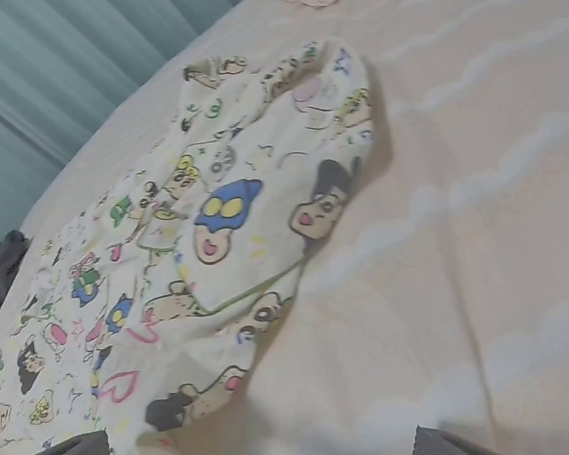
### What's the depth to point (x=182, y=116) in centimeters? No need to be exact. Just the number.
38

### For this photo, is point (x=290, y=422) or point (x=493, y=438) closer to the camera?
point (x=493, y=438)

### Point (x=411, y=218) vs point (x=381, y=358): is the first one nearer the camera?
No.

